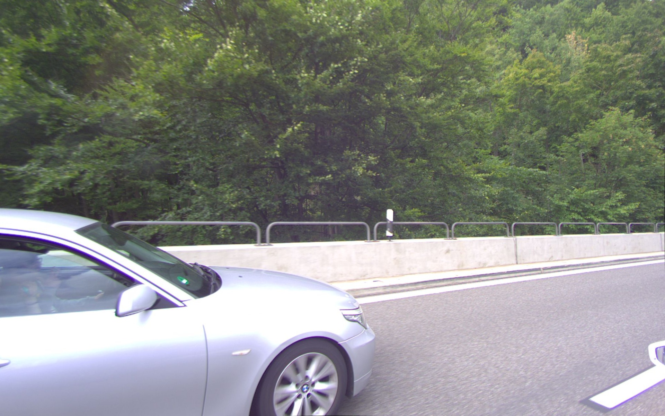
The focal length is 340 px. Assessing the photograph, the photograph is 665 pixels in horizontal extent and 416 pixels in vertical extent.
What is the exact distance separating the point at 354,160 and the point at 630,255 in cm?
1014

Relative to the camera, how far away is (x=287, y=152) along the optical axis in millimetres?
9477

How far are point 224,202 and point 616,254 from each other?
1242 centimetres

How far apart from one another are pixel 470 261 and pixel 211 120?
7.68 meters

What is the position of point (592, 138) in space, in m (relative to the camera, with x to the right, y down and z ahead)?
(13.21, -3.53, 17.51)

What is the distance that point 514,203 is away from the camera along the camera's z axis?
721 inches

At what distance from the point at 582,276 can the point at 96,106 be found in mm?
12059

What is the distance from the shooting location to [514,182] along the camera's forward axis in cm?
1847

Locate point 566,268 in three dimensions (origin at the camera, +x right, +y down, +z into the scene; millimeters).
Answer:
(6181, 1478, 9114)

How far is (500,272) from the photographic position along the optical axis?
8.05m

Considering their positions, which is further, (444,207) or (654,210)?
(654,210)

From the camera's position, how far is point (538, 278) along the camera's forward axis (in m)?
7.68

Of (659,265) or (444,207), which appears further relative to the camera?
(444,207)

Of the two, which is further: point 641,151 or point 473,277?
point 641,151

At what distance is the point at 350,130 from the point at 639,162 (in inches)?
800

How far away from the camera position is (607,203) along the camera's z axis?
63.1 ft

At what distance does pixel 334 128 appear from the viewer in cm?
909

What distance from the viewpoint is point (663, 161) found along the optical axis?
67.9ft

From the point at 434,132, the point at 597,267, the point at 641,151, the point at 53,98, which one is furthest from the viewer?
the point at 641,151

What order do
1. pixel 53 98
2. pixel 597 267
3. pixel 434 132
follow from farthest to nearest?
pixel 434 132 → pixel 597 267 → pixel 53 98

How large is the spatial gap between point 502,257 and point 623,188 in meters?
13.6

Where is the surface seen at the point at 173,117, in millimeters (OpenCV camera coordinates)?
(-4111, -2280, 8679)

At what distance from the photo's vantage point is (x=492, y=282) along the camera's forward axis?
7195 millimetres
